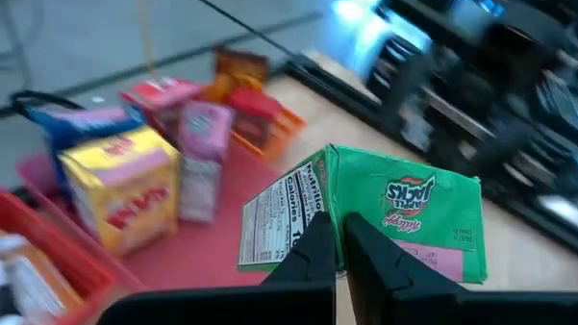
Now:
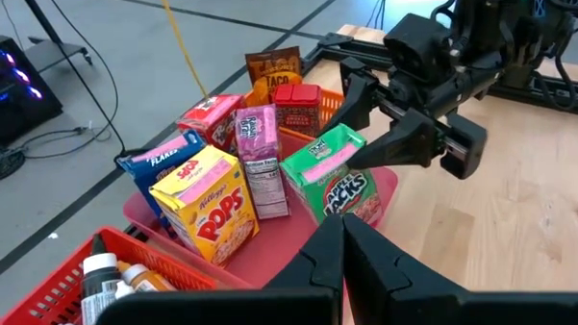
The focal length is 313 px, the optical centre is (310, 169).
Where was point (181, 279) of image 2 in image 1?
[69, 262]
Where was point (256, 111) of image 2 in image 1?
[211, 108]
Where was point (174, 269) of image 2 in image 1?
[64, 250]
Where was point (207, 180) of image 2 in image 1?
[136, 165]
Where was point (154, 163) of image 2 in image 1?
[79, 127]
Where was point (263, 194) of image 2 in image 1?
[192, 195]
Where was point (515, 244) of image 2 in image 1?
hidden
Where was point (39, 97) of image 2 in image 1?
out of view
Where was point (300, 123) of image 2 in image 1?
[251, 132]
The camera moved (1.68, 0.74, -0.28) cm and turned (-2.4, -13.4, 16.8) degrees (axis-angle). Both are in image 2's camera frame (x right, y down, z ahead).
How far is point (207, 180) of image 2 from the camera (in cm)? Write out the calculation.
In image 1: (136, 165)
Lens distortion: small
With the camera's turn undone = (136, 165) rotated by (2.4, 13.4, -16.8) degrees = (225, 189)
Disparity in x = 225 - 207 = 18 px
Pixels from centre = 225 - 310 = -85 px
Depth = (focal length * move right - pixels from centre * move ahead) / disparity = (313 * 1.68 - (-85) * (-0.28)) / 18 = (525.84 - 23.8) / 18 = 502.04 / 18 = 27.9 cm
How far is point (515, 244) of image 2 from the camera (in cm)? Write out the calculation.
In image 1: hidden, so can't triangulate
Estimated depth ≈ 35.5 cm
